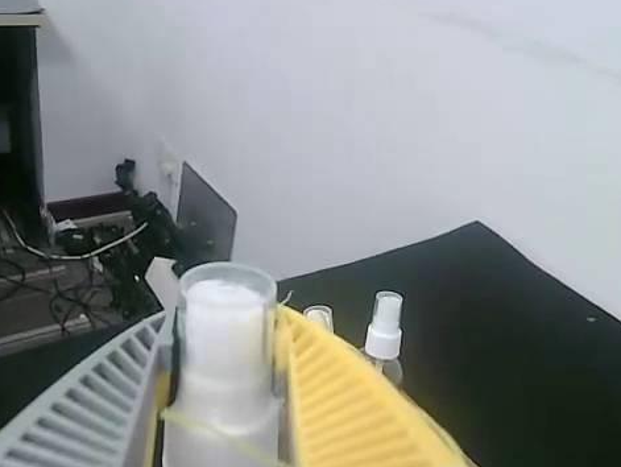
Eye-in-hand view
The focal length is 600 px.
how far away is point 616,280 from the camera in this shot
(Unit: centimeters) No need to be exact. 70 cm
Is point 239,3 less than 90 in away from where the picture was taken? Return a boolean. True
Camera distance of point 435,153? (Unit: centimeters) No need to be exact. 88 cm
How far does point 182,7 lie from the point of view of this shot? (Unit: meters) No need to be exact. 1.49 m
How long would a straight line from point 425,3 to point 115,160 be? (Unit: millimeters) 1444 mm
